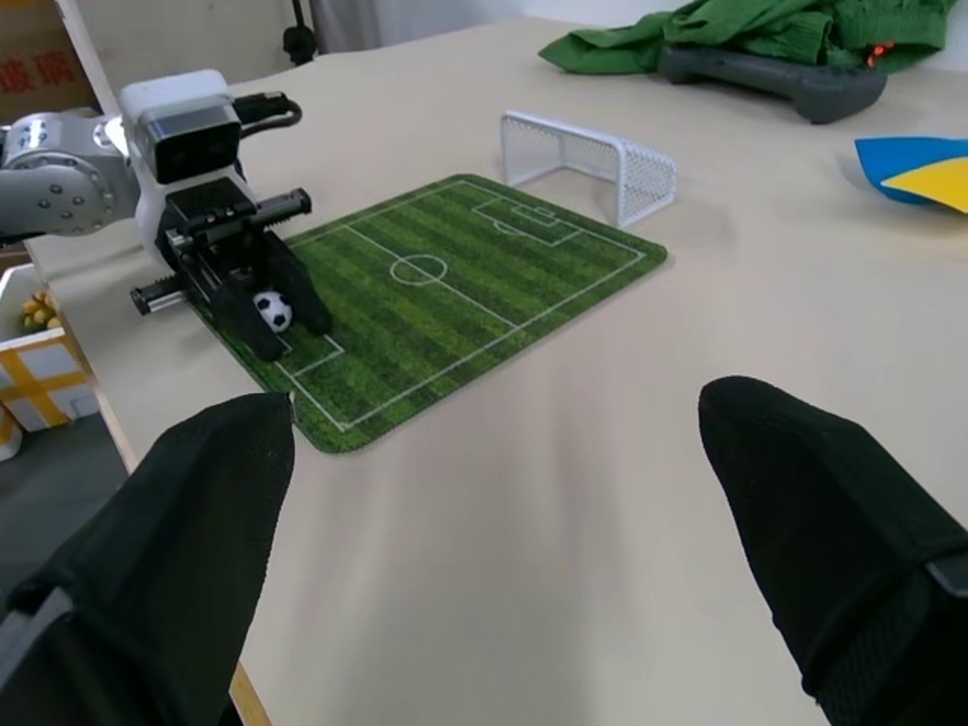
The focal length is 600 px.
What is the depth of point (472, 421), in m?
0.256
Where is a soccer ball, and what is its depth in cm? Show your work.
Location: (274, 309)
Endpoints: (264, 293), (286, 327)
Apparent size = √((286 - 264)² + (327 - 293)²) = 40 px
True size ≈ 2.1 cm
Depth = focal length · true size / apparent size = 600 · 2.1 / 40 = 31.5 cm
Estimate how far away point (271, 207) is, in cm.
32.2
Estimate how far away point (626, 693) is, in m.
0.165
